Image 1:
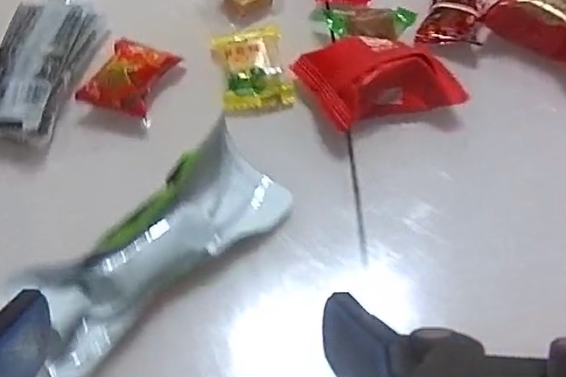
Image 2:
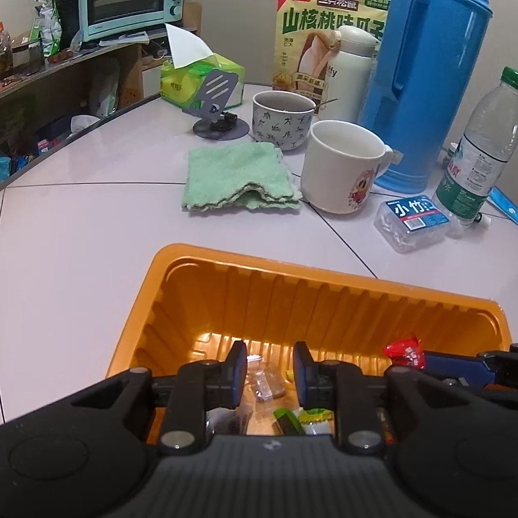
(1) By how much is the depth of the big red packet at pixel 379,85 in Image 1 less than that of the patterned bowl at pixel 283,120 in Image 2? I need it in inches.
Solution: 4.6 in
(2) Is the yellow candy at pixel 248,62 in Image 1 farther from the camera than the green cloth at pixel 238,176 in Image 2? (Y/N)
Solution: N
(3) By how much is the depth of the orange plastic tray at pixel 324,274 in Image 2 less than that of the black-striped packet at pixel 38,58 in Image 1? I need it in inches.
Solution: 3.0 in
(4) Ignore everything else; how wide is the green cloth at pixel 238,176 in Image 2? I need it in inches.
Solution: Roughly 4.7 in
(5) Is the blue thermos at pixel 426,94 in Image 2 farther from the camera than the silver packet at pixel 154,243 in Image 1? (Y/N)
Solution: Y
